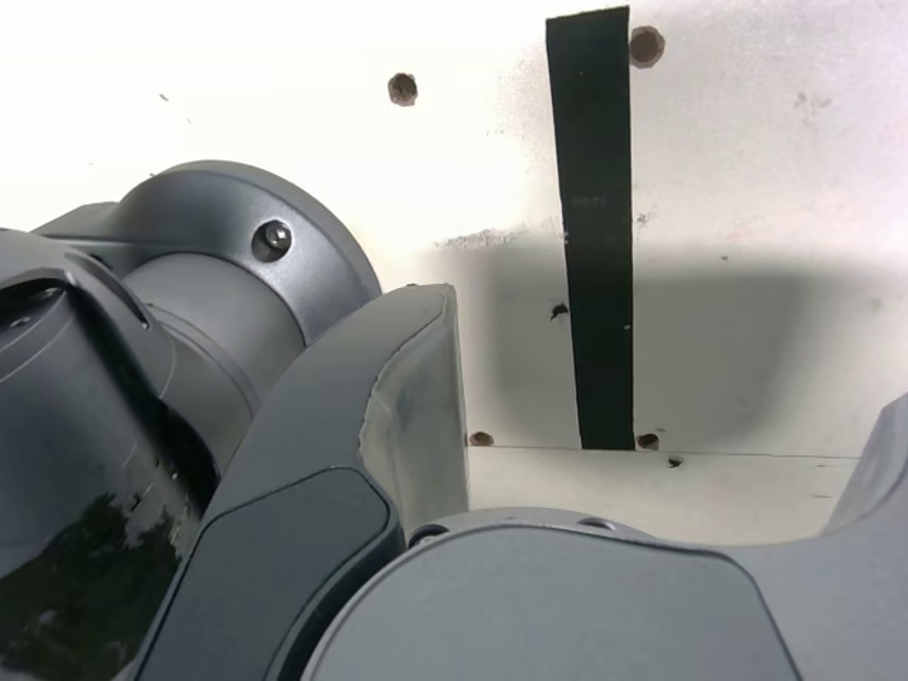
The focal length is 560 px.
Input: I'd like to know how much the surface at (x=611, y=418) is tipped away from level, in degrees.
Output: 0
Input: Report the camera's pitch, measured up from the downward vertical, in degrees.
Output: 37
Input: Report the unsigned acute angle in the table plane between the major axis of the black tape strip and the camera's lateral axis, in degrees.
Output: 79
